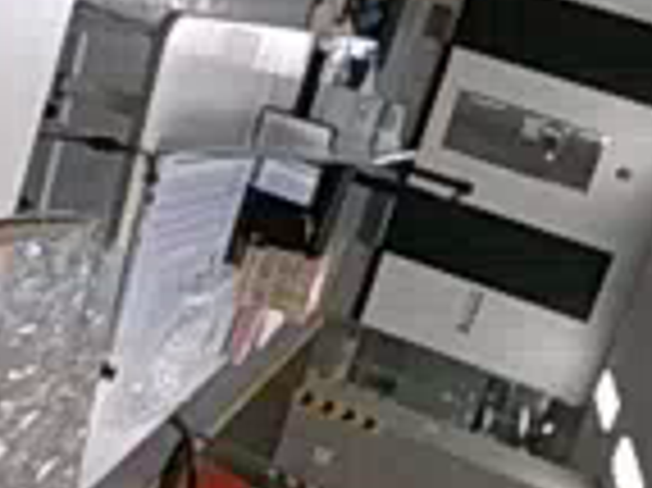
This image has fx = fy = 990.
[request] Give me the range from the camera to the point at (398, 212). I need it in metres. Leave out the unit.
[reply] 10.30
[request] Give me the range from the camera to the point at (512, 408). I need it in metres. Leave out the unit.
[reply] 10.24
[request] Give me the range from the camera to the point at (563, 371). I need it in metres. Leave out the unit.
[reply] 10.17
[request] Give me the range from the camera to the point at (563, 6). I need it in metres. Leave out the unit.
[reply] 9.71
[request] Give me the range from the camera to the point at (649, 25). I need it in metres. Leave out the unit.
[reply] 9.58
